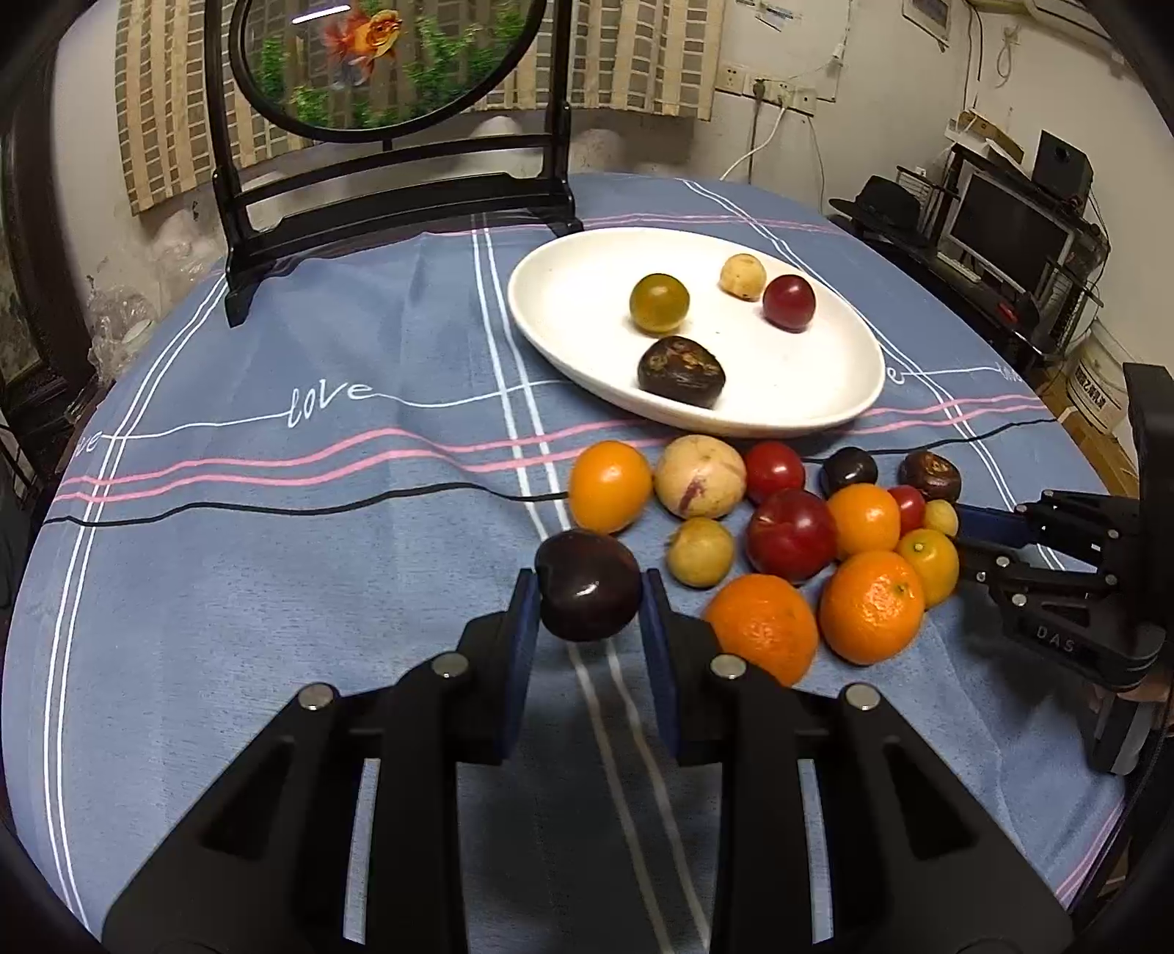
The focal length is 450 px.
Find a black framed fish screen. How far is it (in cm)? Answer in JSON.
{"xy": [388, 110], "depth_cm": 29.3}
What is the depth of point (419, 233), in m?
0.411
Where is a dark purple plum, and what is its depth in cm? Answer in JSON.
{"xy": [587, 596], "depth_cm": 10.6}
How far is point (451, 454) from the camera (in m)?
0.214
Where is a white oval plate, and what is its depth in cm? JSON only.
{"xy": [573, 293], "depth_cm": 31.0}
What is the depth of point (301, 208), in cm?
80.7
